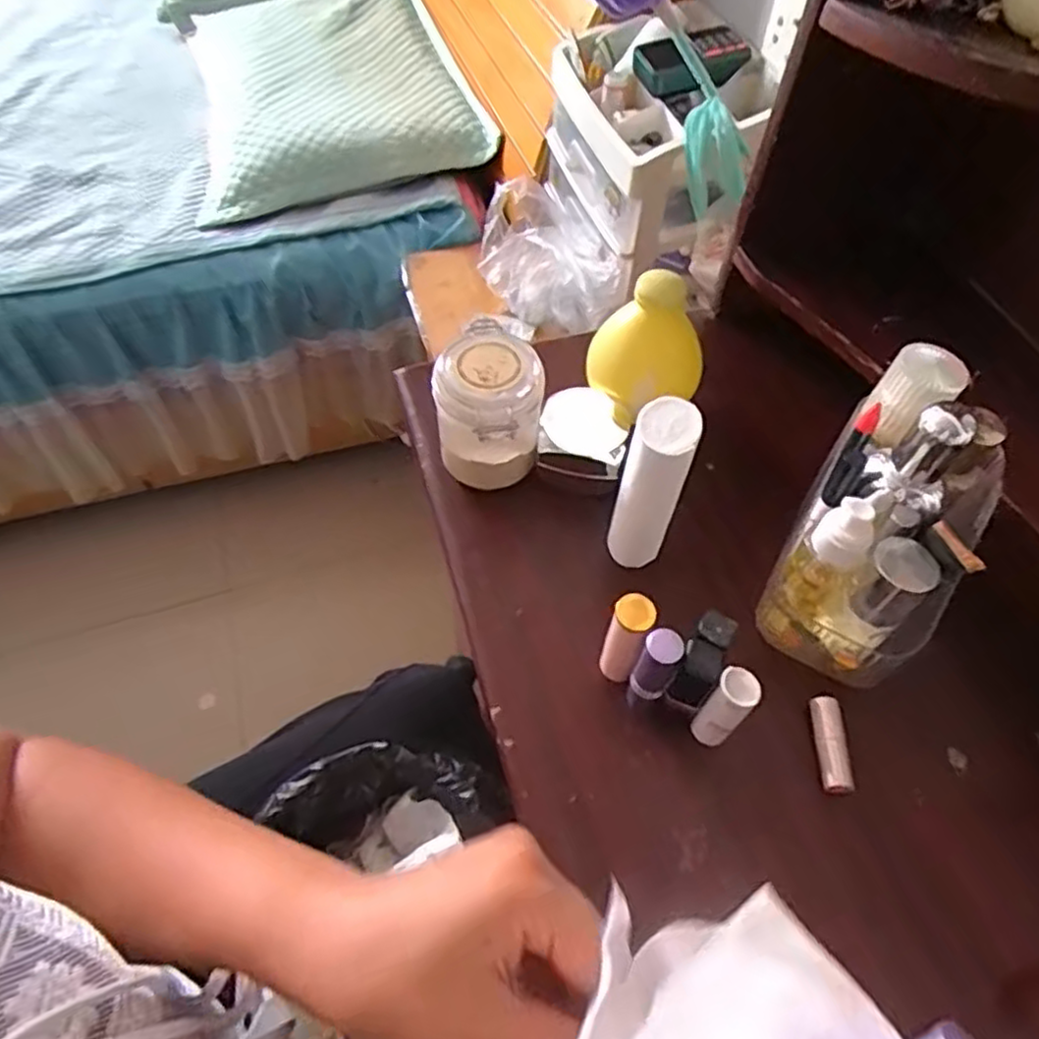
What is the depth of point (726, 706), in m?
0.400
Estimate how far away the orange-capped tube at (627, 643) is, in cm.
43.4
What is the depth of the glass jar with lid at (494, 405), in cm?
51.9
